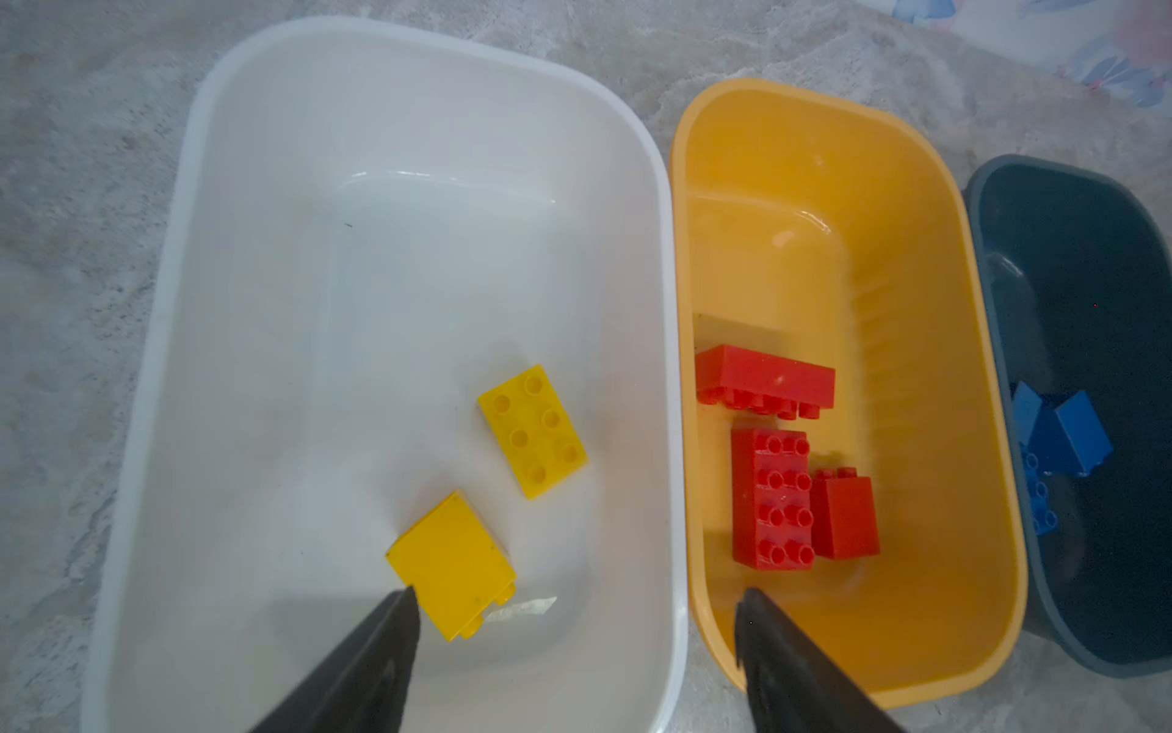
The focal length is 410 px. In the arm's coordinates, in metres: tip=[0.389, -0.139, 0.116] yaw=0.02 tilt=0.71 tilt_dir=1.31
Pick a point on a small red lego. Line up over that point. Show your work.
Small red lego: at (751, 380)
Going straight down, the gripper lands at: (522, 543)
Gap right in the picture ≈ 0.103 m
Gap up in the picture ≈ 0.069 m
Picture right, in the arm's axes = (cos(yaw), sin(yaw)) = (cos(0.02), sin(0.02)) = (1.000, 0.020)
Picture up, in the arm's axes = (-sin(yaw), cos(yaw)) = (-0.020, 1.000)
Move = gap right × picture right + gap up × picture up = 0.103 × (1.000, 0.020) + 0.069 × (-0.020, 1.000) = (0.102, 0.071) m
Goal = tip + move = (0.389, -0.139) + (0.102, 0.071) = (0.491, -0.068) m
Length of the move = √(0.102² + 0.071²) = 0.124 m
Lined up already (within 0.02 m)? 0.124 ≥ 0.02, so no
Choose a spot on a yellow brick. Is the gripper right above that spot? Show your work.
Yellow brick: at (522, 408)
Going straight down, the gripper lands at: (522, 543)
Gap right in the picture ≈ -0.004 m
Gap up in the picture ≈ 0.055 m
Picture right, in the arm's axes = (cos(yaw), sin(yaw)) = (cos(0.02), sin(0.02)) = (1.000, 0.020)
Picture up, in the arm's axes = (-sin(yaw), cos(yaw)) = (-0.020, 1.000)
Move = gap right × picture right + gap up × picture up = -0.004 × (1.000, 0.020) + 0.055 × (-0.020, 1.000) = (-0.005, 0.055) m
Goal = tip + move = (0.389, -0.139) + (-0.005, 0.055) = (0.384, -0.084) m
Length of the move = √((-0.005)² + 0.055²) = 0.055 m
Lined up (within 0.02 m)? 0.055 ≥ 0.02, so no
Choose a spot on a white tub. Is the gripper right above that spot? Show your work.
White tub: at (421, 230)
Going straight down, the gripper lands at: (522, 543)
Gap right in the picture ≈ -0.053 m
Gap up in the picture ≈ 0.138 m
Picture right, in the arm's axes = (cos(yaw), sin(yaw)) = (cos(0.02), sin(0.02)) = (1.000, 0.020)
Picture up, in the arm's axes = (-sin(yaw), cos(yaw)) = (-0.020, 1.000)
Move = gap right × picture right + gap up × picture up = -0.053 × (1.000, 0.020) + 0.138 × (-0.020, 1.000) = (-0.056, 0.137) m
Goal = tip + move = (0.389, -0.139) + (-0.056, 0.137) = (0.333, -0.002) m
Length of the move = √((-0.056)² + 0.137²) = 0.148 m
Lined up (within 0.02 m)? 0.148 ≥ 0.02, so no
